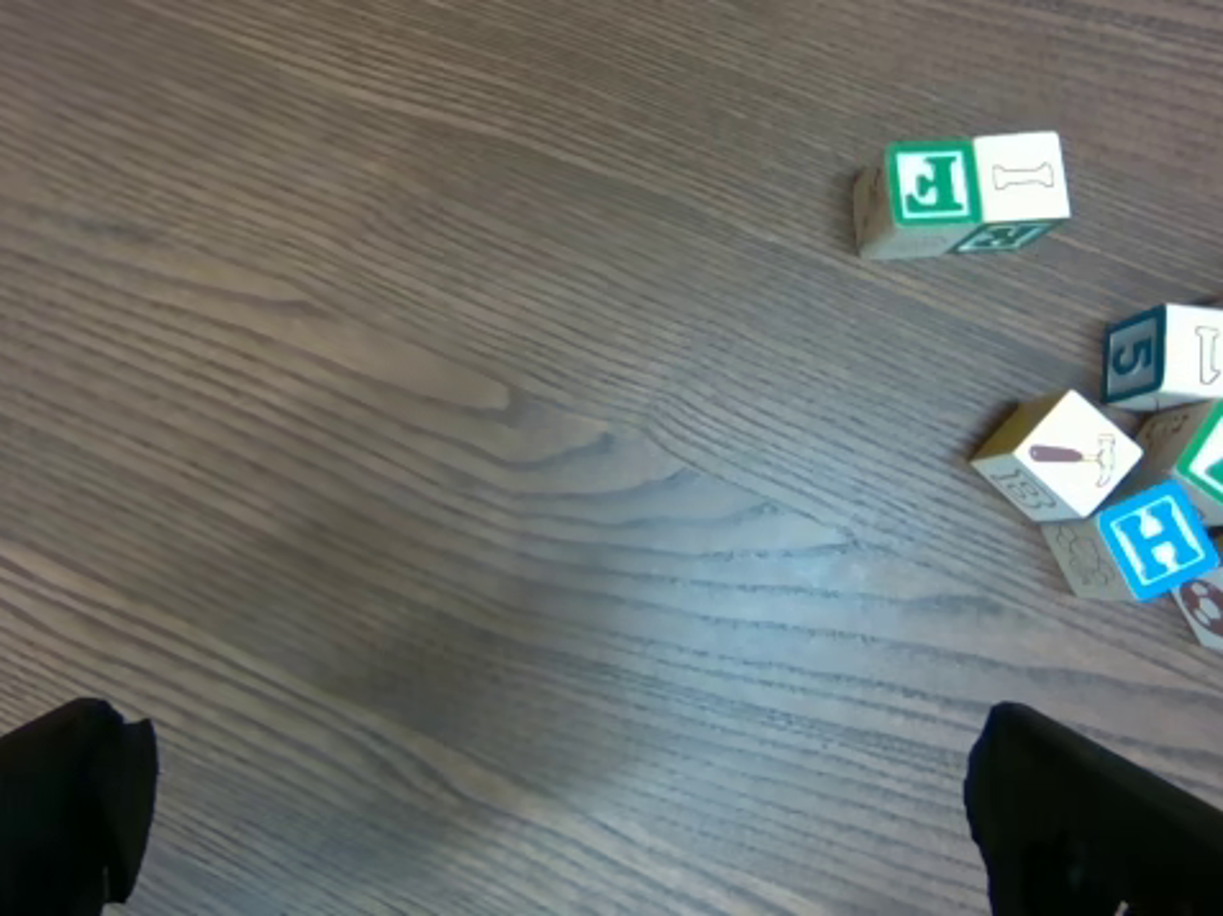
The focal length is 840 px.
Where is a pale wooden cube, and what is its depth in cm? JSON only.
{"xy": [1057, 455], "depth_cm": 26.5}
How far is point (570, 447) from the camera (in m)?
0.297
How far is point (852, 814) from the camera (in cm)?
28.0
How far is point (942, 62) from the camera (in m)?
0.315
